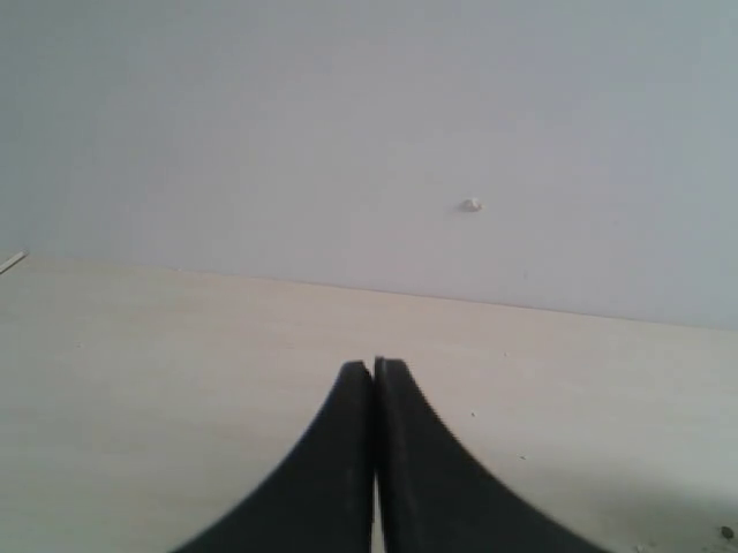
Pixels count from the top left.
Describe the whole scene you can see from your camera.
A mostly bare, pale surface stretches out ahead and meets a plain light grey wall. The dark gripper fingers come up from the bottom centre, and a few small specks are scattered on the surface. There is a small pale mark or bump on the wall.

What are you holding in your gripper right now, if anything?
Nothing that can be seen

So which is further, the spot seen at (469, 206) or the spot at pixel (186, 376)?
Comparing the spot seen at (469, 206) with the spot at pixel (186, 376), the object at greater depth is the spot seen at (469, 206).

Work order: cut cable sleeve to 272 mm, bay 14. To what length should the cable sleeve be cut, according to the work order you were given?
272 mm

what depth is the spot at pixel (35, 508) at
The camera is separated from the spot at pixel (35, 508) by 35.5 cm.

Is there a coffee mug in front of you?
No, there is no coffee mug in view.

